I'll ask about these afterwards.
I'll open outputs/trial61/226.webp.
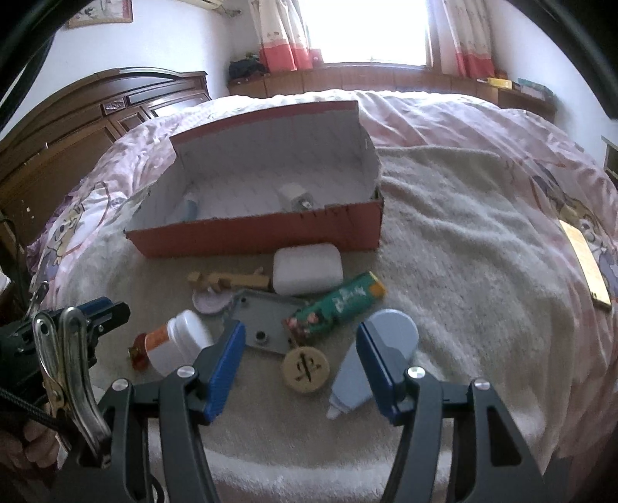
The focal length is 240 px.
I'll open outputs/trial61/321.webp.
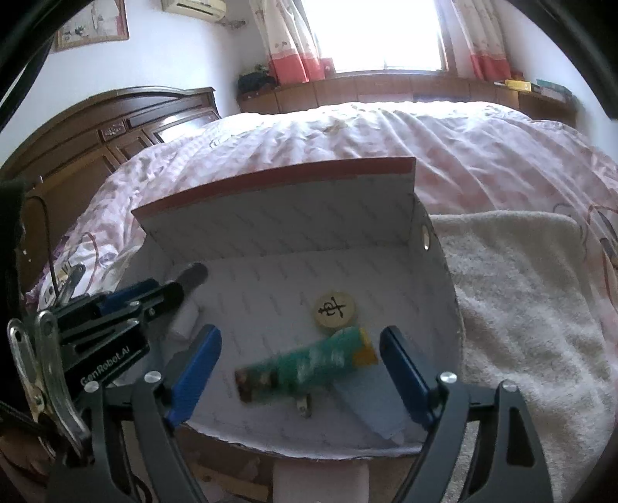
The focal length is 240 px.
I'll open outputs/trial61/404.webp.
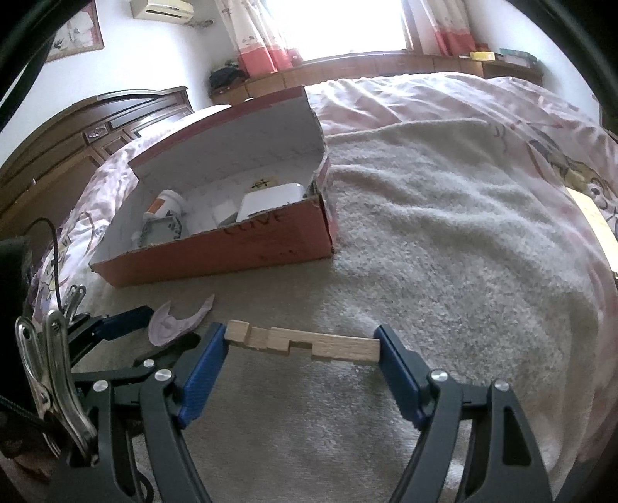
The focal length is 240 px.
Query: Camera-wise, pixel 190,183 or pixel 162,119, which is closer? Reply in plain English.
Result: Of pixel 190,183 and pixel 162,119, nearest the camera position is pixel 190,183.
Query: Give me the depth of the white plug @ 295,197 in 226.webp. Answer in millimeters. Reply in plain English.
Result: Looking through the camera, the white plug @ 295,197 in 226.webp is about 222 millimetres away.
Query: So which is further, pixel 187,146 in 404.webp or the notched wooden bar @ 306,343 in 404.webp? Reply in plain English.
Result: Comparing the notched wooden bar @ 306,343 in 404.webp and pixel 187,146 in 404.webp, the more distant object is pixel 187,146 in 404.webp.
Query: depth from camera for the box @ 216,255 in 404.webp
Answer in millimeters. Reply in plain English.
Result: The box @ 216,255 in 404.webp has a depth from the camera of 168 millimetres.
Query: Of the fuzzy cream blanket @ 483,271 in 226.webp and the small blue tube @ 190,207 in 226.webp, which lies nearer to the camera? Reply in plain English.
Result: For the fuzzy cream blanket @ 483,271 in 226.webp versus the small blue tube @ 190,207 in 226.webp, closer to the camera is the fuzzy cream blanket.
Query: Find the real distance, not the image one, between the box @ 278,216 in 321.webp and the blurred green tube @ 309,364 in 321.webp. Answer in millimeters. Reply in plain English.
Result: Going straight from the box @ 278,216 in 321.webp to the blurred green tube @ 309,364 in 321.webp covers 124 millimetres.
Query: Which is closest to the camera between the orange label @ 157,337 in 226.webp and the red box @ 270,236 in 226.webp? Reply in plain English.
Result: Of the orange label @ 157,337 in 226.webp and the red box @ 270,236 in 226.webp, the shallower in depth is the orange label.
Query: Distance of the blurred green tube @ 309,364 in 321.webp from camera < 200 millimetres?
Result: yes
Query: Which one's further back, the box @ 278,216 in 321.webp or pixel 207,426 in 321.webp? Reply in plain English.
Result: Comparing pixel 207,426 in 321.webp and the box @ 278,216 in 321.webp, the more distant object is the box @ 278,216 in 321.webp.
